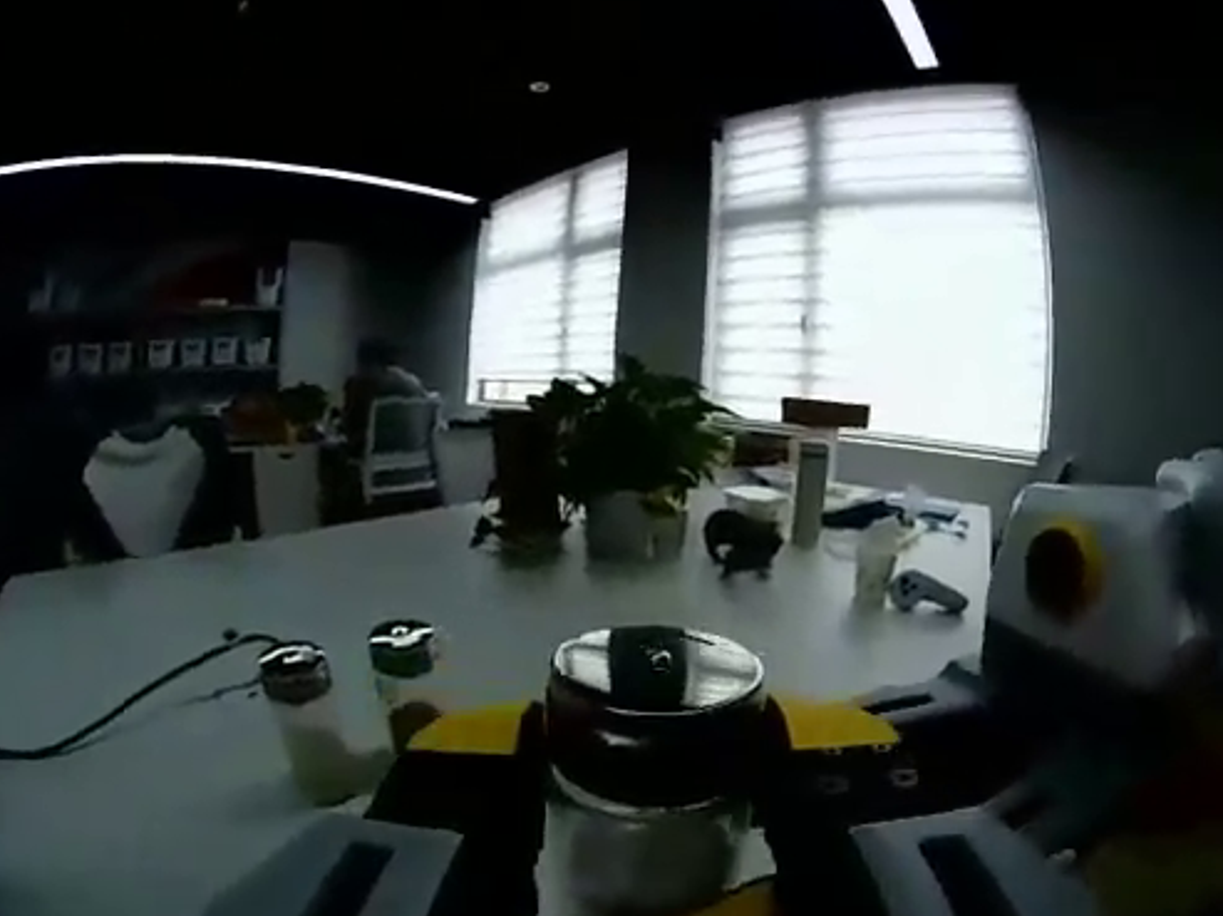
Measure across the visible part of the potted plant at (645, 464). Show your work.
Actual size ≈ 34.0 cm
Edges: (616, 377), (676, 553)
Size in pixels = sqrt((676 - 616)^2 + (553 - 377)^2) = 186 px
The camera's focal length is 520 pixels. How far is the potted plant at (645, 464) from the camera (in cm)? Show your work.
Distance from the camera = focal length * actual size / size in pixels = 520 * 34.0 / 186 = 95.1 cm
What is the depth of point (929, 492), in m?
2.045
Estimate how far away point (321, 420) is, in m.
2.688
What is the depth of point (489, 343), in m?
3.969
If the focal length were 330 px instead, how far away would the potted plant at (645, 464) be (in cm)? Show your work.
Distance from the camera = focal length * actual size / size in pixels = 330 * 34.0 / 186 = 60.3 cm
